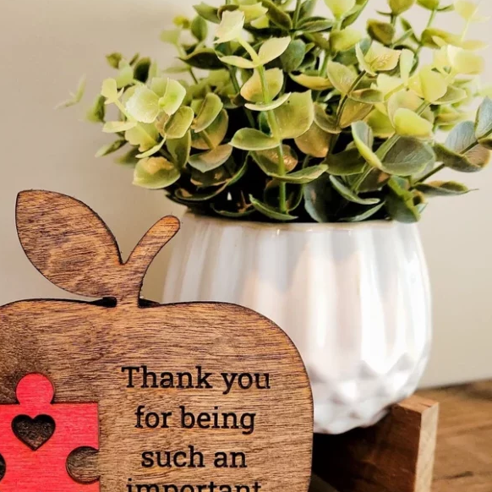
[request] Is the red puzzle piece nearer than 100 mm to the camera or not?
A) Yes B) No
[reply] B
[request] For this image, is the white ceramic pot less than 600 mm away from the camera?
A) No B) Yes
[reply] B
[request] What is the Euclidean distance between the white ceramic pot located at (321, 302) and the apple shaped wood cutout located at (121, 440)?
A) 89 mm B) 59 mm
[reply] A
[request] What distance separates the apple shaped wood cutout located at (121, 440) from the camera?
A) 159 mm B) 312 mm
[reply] B
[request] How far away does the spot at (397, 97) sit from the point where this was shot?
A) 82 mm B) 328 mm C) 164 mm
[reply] B
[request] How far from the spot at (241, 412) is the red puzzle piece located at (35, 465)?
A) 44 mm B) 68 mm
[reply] B
